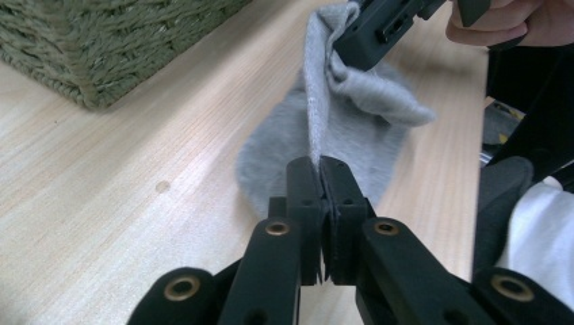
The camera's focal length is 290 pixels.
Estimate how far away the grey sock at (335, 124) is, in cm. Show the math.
Physical span ≈ 7.6 cm
Opposite edges: (285, 98), (395, 155)
Span in pixels = √((395 - 285)² + (155 - 98)²) = 124 px
Depth = focal length · physical span / span in pixels = 290 · 7.6 / 124 = 17.8 cm
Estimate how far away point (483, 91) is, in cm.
24.6
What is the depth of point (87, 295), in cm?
10.5
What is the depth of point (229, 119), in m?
0.16
